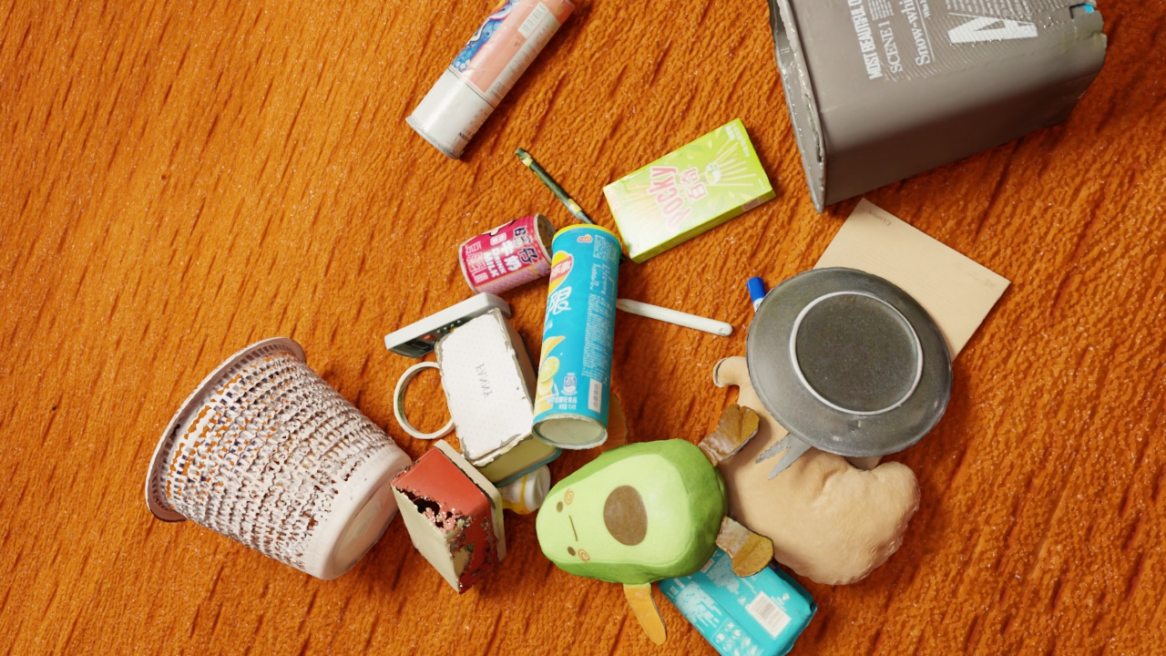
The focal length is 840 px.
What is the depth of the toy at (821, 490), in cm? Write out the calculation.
Opposite edges: (712, 372), (917, 508)
True size parallel to the image plane ≈ 22.1 cm
Size in the image = √((917 - 712)² + (508 - 372)²) = 246 px
Distance from the camera = focal length · true size / size in the image = 840 · 22.1 / 246 = 75.5 cm
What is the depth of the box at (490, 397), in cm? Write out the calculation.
Opposite edges: (471, 319), (521, 475)
True size parallel to the image plane ≈ 16.4 cm
Size in the image = √((521 - 471)² + (475 - 319)²) = 164 px
Distance from the camera = focal length · true size / size in the image = 840 · 16.4 / 164 = 84.0 cm
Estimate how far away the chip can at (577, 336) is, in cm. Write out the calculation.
Opposite edges: (587, 225), (568, 448)
True size parallel to the image plane ≈ 21.3 cm
Size in the image = √((587 - 568)² + (448 - 225)²) = 224 px
Distance from the camera = focal length · true size / size in the image = 840 · 21.3 / 224 = 79.9 cm
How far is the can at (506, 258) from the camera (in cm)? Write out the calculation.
Opposite edges: (460, 266), (554, 230)
True size parallel to the image plane ≈ 10.7 cm
Size in the image = √((554 - 460)² + (266 - 230)²) = 101 px
Distance from the camera = focal length · true size / size in the image = 840 · 10.7 / 101 = 89.0 cm
